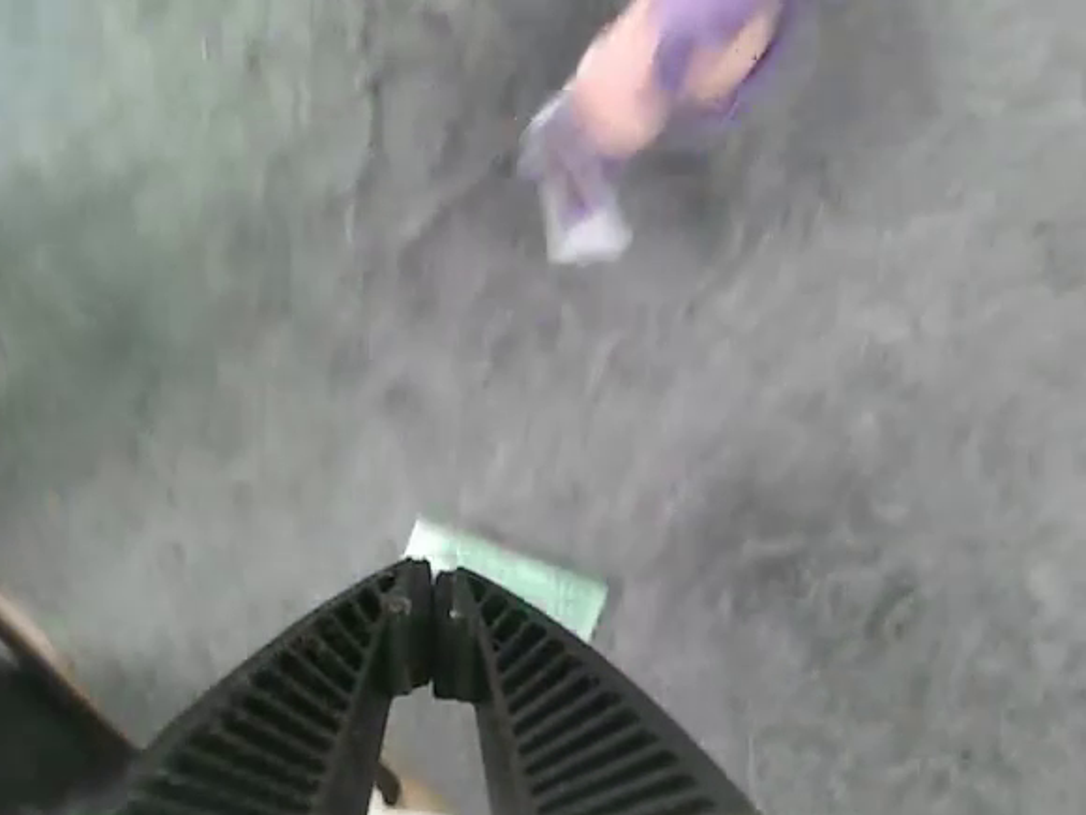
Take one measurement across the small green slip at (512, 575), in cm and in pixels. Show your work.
Real size ≈ 6.2 cm
Edges: (412, 531), (599, 614)
Size in pixels = √((599 - 412)² + (614 - 531)²) = 205 px
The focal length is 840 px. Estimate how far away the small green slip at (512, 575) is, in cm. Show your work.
Distance from the camera = focal length · real size / size in pixels = 840 · 6.2 / 205 = 25.4 cm
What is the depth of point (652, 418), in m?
0.25
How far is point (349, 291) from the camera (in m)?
0.24
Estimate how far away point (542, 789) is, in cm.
8.8
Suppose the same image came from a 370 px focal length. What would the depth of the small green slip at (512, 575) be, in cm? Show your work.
Distance from the camera = focal length · real size / size in pixels = 370 · 6.2 / 205 = 11.2 cm
